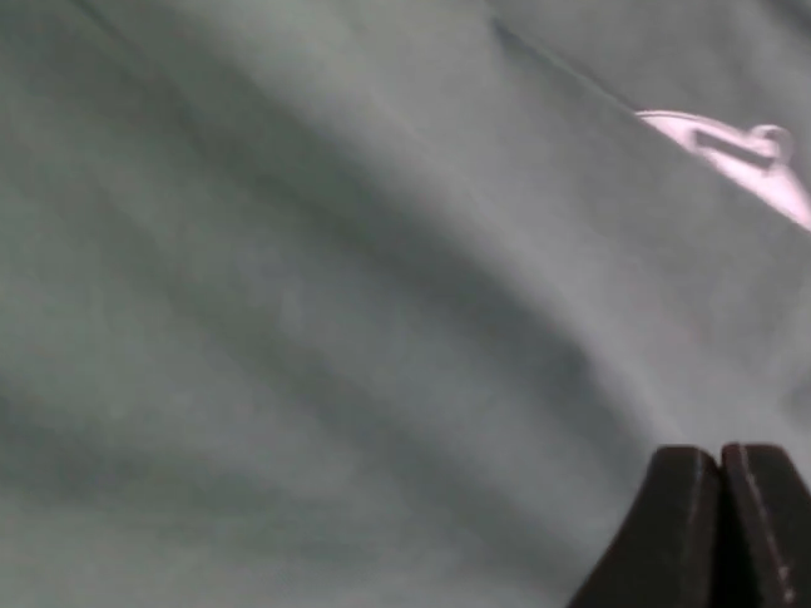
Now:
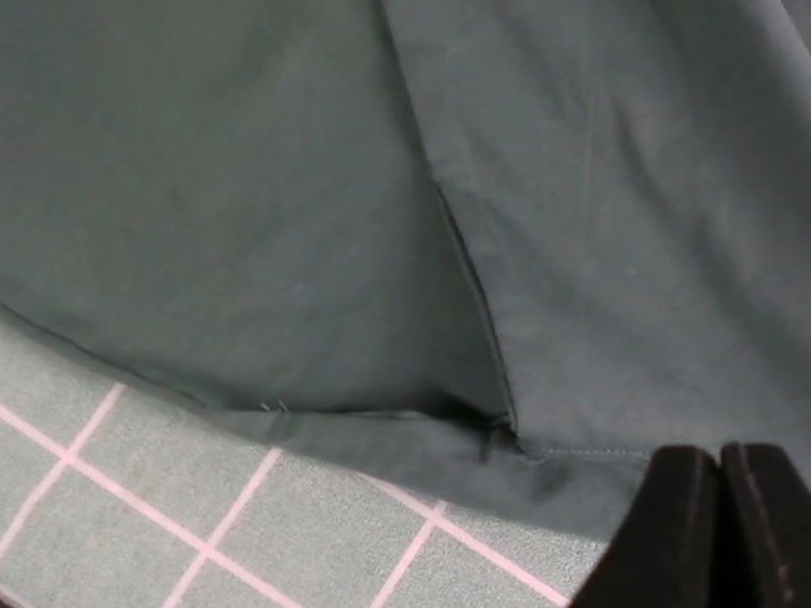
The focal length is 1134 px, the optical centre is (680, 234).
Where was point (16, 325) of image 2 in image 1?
out of view
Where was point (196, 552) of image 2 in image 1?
out of view
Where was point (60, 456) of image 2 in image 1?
out of view
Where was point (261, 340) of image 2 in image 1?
out of view
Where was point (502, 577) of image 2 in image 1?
out of view
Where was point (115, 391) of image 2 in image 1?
out of view
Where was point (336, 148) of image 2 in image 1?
out of view
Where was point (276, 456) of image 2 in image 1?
out of view
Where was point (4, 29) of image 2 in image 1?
out of view
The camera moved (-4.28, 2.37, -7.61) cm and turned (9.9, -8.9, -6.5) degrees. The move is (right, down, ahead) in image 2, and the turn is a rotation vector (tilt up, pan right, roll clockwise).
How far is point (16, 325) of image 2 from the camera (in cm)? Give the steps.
Same point in image 1: out of view, so can't triangulate
Depth ~ 32.1 cm
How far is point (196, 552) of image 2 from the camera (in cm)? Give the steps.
Same point in image 1: out of view, so can't triangulate
Depth ~ 31.3 cm
